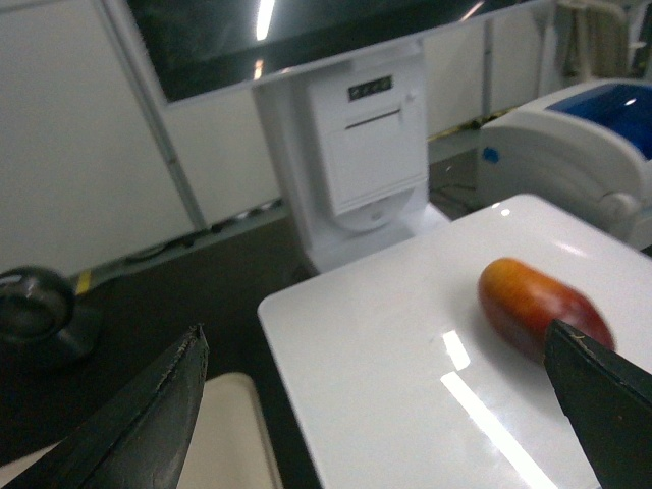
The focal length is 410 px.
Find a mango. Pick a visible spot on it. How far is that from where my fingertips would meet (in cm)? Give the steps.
Where the fingertips would meet: at (372, 346), depth ~ 10.0 cm
Mango: at (535, 304), depth ~ 30.0 cm
Forward = object depth - fingertip depth = 30.0 - 10.0 = 20.0 cm
Right of the fingertips ~ 13.7 cm
Down from the fingertips ~ 1.5 cm
Distance = sqrt(forward**2 + right**2 + down**2) = sqrt(20.0**2 + 13.7**2 + 1.5**2) = 24.3 cm
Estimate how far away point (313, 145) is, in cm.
41.8
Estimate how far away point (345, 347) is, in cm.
36.8
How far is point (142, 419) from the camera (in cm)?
7.2
